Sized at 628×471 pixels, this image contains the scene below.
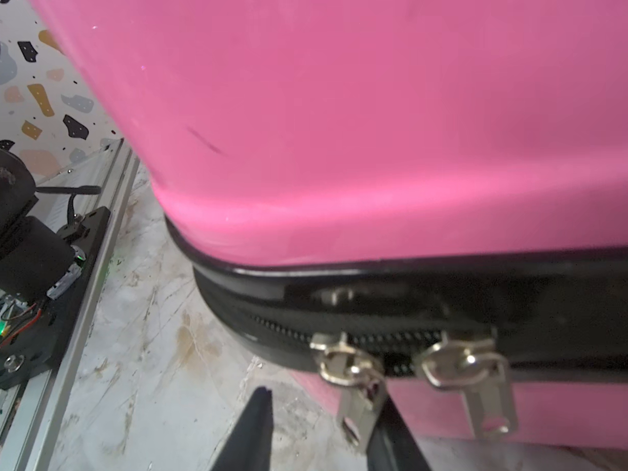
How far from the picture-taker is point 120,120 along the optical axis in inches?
2.47

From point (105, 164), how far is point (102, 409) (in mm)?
408

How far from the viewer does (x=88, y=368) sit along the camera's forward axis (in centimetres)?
28.7

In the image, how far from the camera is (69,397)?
27.6 cm

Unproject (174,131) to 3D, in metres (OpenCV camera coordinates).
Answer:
(-0.024, -0.017, 0.060)

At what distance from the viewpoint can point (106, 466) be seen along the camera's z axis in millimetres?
229

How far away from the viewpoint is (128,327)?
0.987 feet

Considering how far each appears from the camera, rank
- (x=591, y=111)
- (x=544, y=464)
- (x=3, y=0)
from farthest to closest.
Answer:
(x=3, y=0) → (x=544, y=464) → (x=591, y=111)

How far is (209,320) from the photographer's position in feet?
0.890

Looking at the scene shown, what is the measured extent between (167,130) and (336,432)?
0.177 m

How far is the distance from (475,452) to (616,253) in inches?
5.66

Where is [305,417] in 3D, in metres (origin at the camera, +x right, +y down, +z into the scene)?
(-0.004, 0.094, 0.200)

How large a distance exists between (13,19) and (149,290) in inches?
17.79

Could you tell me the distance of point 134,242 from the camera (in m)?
0.379

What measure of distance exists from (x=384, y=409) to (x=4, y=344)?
39.1cm

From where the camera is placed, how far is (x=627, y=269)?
0.173ft

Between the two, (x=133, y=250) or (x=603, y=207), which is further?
(x=133, y=250)

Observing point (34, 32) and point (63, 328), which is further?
point (34, 32)

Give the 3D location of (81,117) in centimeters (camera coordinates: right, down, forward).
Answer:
(-38.7, -18.5, 57.0)

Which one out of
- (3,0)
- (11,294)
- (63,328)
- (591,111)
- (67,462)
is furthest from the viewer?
(3,0)

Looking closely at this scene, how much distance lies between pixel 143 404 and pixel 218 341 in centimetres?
6.1

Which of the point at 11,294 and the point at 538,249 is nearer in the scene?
the point at 538,249

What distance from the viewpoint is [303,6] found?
0.043 metres
